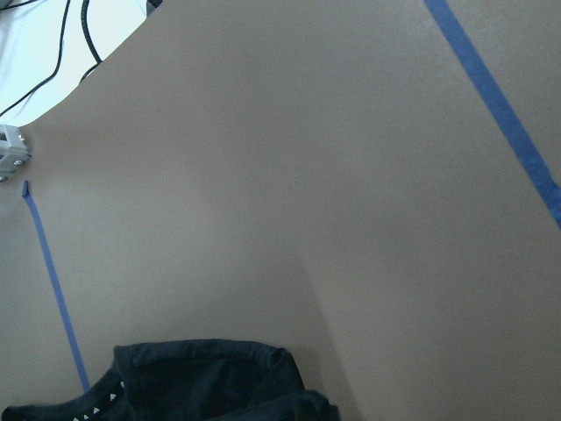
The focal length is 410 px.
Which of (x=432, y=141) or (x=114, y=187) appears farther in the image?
(x=114, y=187)

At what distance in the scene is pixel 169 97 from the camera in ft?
1.111

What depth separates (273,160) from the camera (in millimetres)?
294

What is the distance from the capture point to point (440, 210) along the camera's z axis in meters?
0.242

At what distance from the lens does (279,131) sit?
292 millimetres

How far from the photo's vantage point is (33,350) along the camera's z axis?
41.0 centimetres

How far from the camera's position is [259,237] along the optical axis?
0.297 m

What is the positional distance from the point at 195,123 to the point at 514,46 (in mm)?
225

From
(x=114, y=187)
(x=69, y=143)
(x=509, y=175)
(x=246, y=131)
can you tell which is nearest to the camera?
(x=509, y=175)

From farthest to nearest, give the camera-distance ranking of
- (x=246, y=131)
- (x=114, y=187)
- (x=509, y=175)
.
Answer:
1. (x=114, y=187)
2. (x=246, y=131)
3. (x=509, y=175)

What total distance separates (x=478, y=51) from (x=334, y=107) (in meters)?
0.090

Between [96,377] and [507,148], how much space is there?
0.378m

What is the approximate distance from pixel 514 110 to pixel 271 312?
0.199 m

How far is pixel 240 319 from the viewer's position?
0.991 ft

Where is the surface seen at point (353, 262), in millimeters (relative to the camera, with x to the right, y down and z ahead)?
(47, 35, 265)

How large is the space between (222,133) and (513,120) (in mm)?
196

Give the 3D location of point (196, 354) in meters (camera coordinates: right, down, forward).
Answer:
(-0.066, 0.113, 0.315)

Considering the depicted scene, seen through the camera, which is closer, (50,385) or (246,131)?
(246,131)

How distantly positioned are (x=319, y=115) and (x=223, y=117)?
3.16 inches

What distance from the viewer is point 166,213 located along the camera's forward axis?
33.7 cm

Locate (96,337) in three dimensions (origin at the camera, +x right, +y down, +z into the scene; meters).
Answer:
(-0.169, 0.117, 0.371)

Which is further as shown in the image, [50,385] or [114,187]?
[50,385]

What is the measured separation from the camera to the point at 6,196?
17.10 inches
